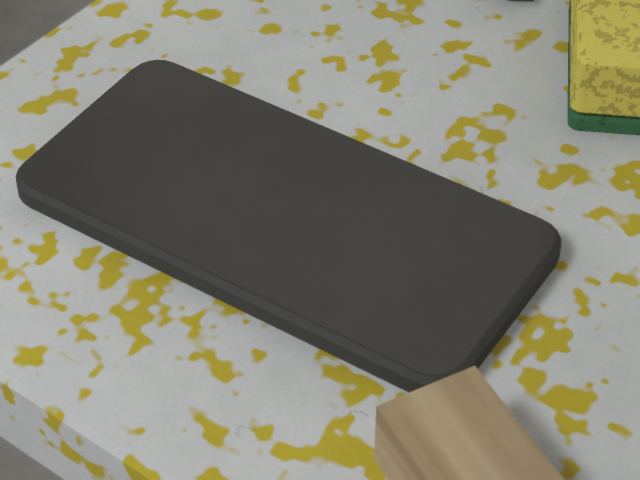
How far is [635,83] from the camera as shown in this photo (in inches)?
18.11

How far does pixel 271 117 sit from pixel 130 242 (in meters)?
0.06

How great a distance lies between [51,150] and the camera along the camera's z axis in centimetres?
45.7

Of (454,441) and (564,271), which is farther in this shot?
(564,271)

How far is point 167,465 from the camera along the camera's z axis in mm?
389

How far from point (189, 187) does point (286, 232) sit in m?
0.03

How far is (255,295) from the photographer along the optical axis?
0.42 meters

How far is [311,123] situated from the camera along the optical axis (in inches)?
18.31

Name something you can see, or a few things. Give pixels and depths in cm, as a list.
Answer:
- phone (294, 223): 43.6 cm

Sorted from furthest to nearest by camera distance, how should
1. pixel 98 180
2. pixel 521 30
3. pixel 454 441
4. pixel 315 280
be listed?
pixel 521 30 > pixel 98 180 > pixel 315 280 > pixel 454 441

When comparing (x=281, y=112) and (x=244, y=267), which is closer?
(x=244, y=267)

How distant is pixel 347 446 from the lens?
0.39 metres

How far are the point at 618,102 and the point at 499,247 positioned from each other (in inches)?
2.62

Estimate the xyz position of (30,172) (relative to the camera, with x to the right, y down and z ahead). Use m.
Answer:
(-0.080, -0.019, 0.450)

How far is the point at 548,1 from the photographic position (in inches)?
20.50

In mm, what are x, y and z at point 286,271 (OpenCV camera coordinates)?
(-9, 8, 423)

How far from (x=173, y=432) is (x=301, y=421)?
0.03 metres

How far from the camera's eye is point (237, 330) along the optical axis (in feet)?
1.38
